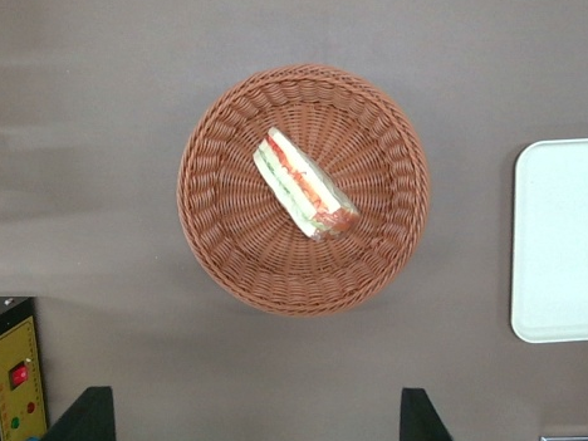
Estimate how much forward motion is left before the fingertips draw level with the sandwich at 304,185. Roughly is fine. 37cm
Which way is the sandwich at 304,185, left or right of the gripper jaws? right
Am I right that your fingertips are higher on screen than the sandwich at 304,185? no
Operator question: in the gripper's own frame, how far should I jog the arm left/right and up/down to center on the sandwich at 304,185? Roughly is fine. 2cm right, 5cm up
